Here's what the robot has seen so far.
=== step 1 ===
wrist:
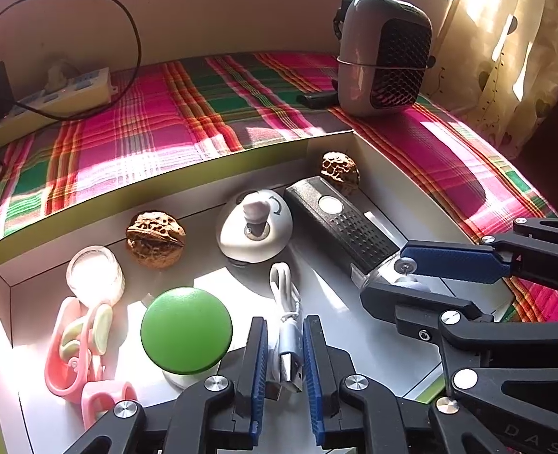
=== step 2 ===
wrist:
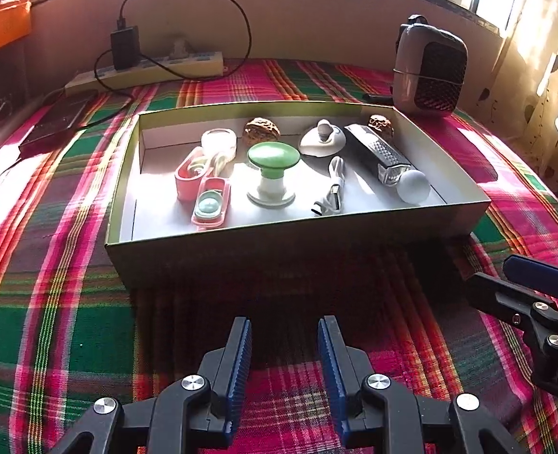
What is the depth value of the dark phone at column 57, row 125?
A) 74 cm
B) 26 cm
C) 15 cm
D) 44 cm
B) 26 cm
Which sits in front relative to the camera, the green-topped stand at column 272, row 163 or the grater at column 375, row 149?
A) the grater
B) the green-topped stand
B) the green-topped stand
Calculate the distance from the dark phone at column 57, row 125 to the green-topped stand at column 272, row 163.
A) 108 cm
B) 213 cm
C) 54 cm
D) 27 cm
D) 27 cm
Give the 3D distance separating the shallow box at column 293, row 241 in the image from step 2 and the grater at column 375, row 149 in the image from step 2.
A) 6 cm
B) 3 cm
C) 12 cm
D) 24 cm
C) 12 cm
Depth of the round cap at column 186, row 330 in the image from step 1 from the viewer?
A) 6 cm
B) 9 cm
B) 9 cm
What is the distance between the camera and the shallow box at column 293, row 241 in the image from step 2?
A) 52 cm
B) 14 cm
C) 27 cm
B) 14 cm
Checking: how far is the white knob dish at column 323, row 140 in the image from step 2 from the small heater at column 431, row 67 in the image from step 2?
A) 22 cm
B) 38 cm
A) 22 cm
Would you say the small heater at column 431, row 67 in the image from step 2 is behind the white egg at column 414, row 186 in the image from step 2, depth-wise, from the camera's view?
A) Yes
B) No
A) Yes
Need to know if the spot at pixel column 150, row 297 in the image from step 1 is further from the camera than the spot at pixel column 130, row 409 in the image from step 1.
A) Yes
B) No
A) Yes
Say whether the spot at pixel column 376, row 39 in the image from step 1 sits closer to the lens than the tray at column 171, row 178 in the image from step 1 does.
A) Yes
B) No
B) No
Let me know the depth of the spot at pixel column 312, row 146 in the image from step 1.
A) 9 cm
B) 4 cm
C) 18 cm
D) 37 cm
C) 18 cm
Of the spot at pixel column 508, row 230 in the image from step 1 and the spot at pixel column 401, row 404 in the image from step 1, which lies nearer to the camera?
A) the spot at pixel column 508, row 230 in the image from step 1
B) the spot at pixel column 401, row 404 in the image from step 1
B) the spot at pixel column 401, row 404 in the image from step 1
